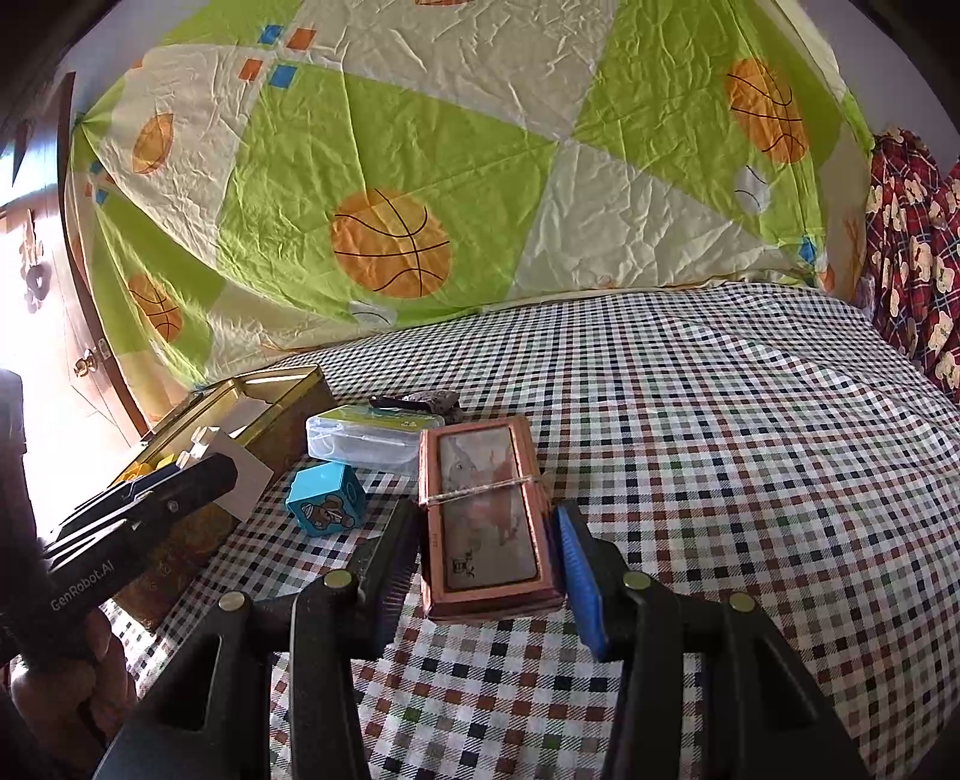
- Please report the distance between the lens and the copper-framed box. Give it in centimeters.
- 9.3 centimeters
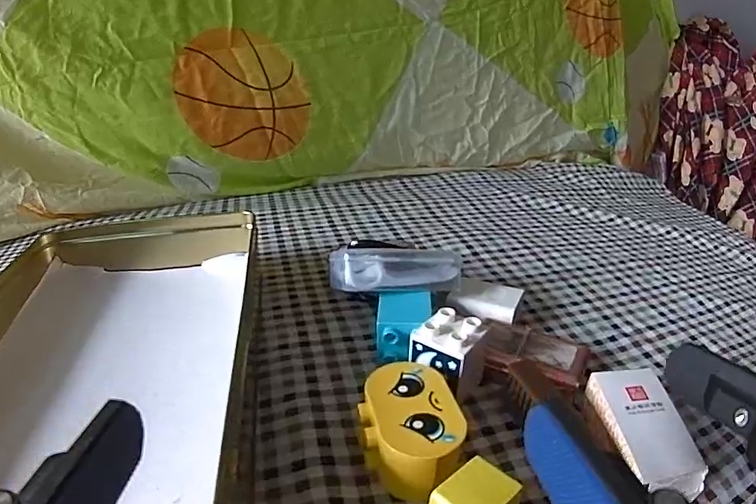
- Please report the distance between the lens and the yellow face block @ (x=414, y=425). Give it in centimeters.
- 18.2 centimeters
